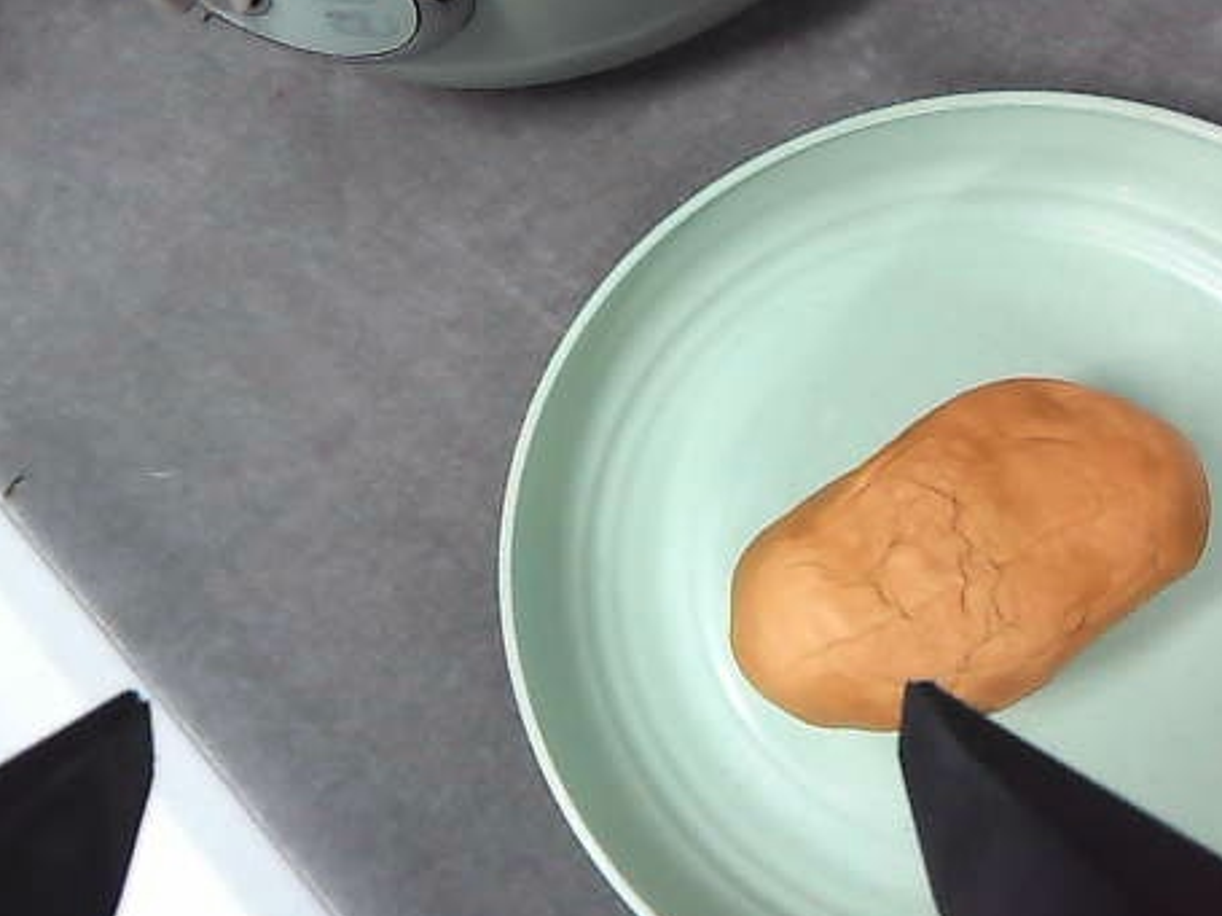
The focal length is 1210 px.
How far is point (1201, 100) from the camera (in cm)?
27.8
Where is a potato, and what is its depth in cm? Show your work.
Pixel: (1032, 506)
Edges: (770, 700), (1163, 422)
Apparent span = sqrt((1163 - 770)**2 + (700 - 422)**2) = 481 px
Real span ~ 8.7 cm
Depth = focal length * real span / apparent span = 1210 * 8.7 / 481 = 21.9 cm
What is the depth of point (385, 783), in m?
0.301
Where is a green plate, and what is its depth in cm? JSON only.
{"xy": [925, 251], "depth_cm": 28.1}
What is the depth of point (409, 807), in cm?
29.7
